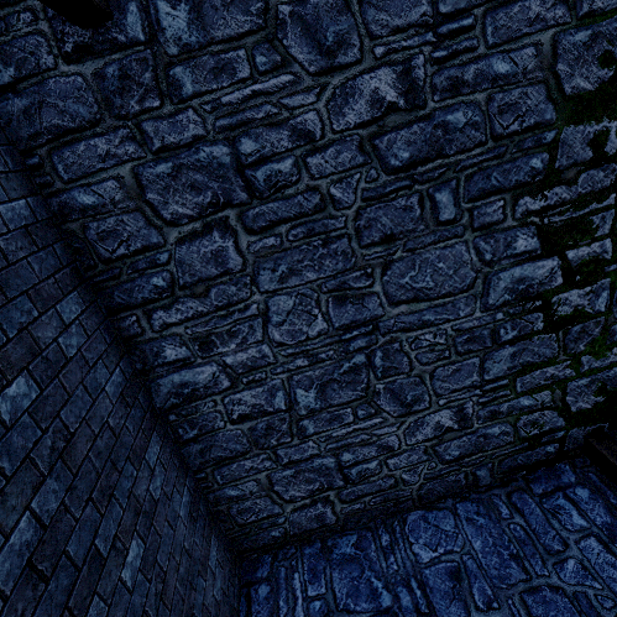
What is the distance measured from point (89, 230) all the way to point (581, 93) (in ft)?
14.1

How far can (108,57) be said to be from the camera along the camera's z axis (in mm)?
2849

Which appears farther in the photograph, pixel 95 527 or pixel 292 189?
pixel 292 189

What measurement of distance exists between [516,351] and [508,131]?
7.29 ft

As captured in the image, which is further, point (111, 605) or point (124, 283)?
point (124, 283)

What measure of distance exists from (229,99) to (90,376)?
239 cm

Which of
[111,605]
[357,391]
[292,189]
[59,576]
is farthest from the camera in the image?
[357,391]

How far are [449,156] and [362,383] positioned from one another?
2.33 m

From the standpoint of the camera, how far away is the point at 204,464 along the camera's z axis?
4.35 meters

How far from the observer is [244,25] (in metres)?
2.87

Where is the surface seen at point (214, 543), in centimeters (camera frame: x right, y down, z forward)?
(-103, 257, 435)

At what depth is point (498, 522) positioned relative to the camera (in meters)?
4.56

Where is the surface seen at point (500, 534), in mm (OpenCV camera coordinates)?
(2131, 2513, 4436)

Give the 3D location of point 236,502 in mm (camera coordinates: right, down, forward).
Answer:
(-833, 2256, 4614)

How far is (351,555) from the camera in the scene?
15.4 ft

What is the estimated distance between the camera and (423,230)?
143 inches

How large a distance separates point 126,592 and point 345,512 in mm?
2820

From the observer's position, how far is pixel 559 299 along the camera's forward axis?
4078mm

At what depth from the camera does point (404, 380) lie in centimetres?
423

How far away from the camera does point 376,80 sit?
3.11 meters

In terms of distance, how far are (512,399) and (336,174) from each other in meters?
3.21

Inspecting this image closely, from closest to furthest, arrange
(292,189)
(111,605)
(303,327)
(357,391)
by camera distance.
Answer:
1. (111,605)
2. (292,189)
3. (303,327)
4. (357,391)
